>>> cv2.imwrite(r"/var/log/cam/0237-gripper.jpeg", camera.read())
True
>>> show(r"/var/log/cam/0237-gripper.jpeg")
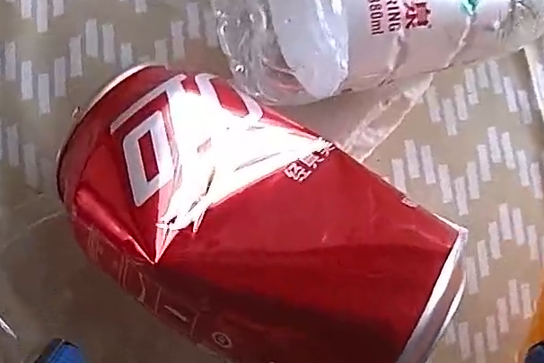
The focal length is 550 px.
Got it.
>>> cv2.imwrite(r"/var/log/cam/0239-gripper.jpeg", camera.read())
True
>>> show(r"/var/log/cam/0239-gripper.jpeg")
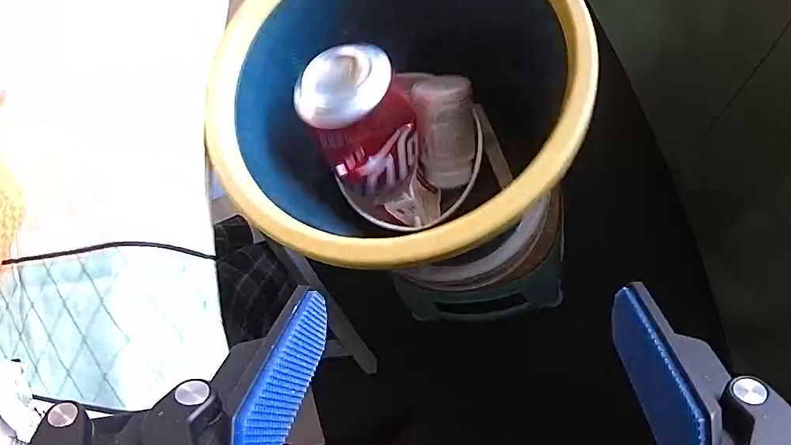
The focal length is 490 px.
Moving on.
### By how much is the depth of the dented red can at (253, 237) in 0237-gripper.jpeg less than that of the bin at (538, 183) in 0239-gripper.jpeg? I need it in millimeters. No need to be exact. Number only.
95

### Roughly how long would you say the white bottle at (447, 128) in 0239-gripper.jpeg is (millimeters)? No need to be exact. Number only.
94

